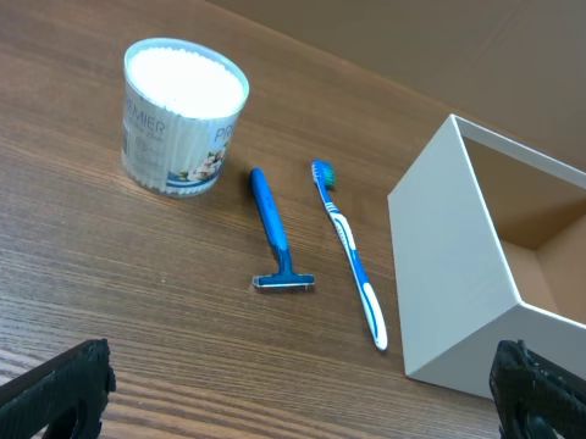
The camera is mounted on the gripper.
Q: How wide do my fingers need to spread to hold the round white-lidded jar? [centimeters] Number only.
A: 7.2
Q: Which sits in front relative to the camera, the round white-lidded jar or the blue-and-white toothbrush?
A: round white-lidded jar
Q: Report the longest visible dimension of the round white-lidded jar. [centimeters] Number only.
A: 10.8
Q: Can you estimate how far the round white-lidded jar at (187, 85) is from the blue-and-white toothbrush at (322, 172)? [centimeters] Number only.
A: 14.9
